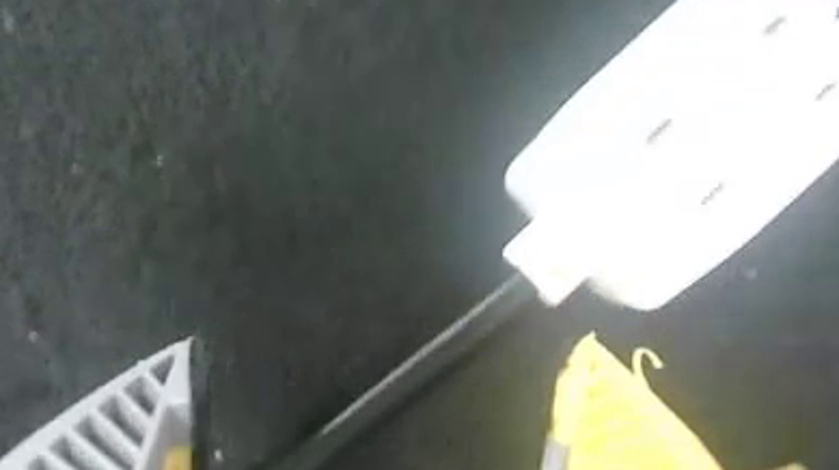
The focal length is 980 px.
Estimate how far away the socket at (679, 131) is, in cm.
13.8
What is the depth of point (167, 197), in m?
0.147
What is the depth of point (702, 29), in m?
0.140
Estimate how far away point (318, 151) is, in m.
0.150
